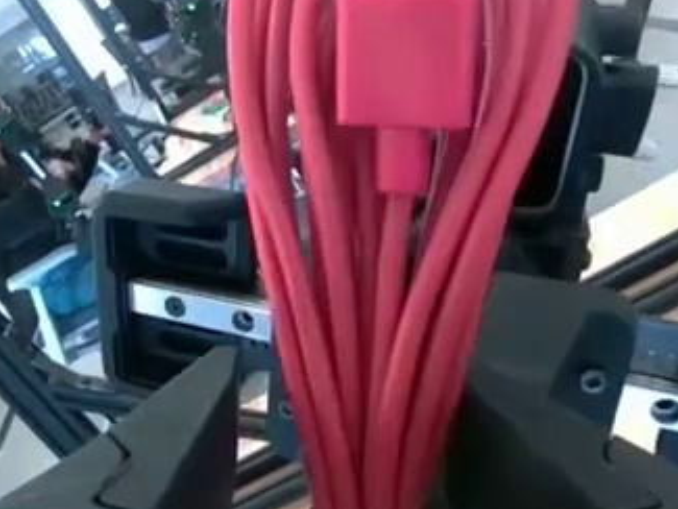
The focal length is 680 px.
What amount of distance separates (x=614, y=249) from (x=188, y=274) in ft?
2.068

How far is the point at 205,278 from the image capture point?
0.188m

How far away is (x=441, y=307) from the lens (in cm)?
8.7

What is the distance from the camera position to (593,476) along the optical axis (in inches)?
2.68

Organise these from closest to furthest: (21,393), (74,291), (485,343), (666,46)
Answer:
(485,343)
(21,393)
(74,291)
(666,46)

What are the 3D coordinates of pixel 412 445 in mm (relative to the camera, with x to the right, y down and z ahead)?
(9, 25, 89)

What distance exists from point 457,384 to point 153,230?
119 millimetres

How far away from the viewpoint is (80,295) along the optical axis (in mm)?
2216

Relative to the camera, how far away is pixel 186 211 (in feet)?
0.556

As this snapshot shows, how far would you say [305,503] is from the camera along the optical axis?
650 mm

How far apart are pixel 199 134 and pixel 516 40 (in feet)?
6.699

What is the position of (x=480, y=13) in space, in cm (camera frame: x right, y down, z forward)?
(1.6, -2.7, 7.9)

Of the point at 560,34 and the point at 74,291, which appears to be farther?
the point at 74,291

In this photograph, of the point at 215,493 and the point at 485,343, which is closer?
the point at 215,493

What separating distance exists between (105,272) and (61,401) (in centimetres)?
46.3

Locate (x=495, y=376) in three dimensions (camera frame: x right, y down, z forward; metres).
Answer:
(0.021, 0.017, 0.095)

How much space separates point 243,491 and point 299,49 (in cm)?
67.1

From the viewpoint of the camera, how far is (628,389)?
154 mm

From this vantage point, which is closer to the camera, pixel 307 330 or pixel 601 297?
pixel 307 330

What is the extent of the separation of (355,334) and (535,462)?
0.085 ft

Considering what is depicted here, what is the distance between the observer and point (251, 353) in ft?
0.601

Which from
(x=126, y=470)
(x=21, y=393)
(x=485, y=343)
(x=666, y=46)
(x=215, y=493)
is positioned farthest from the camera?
(x=666, y=46)

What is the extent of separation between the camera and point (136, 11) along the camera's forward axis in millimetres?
3173
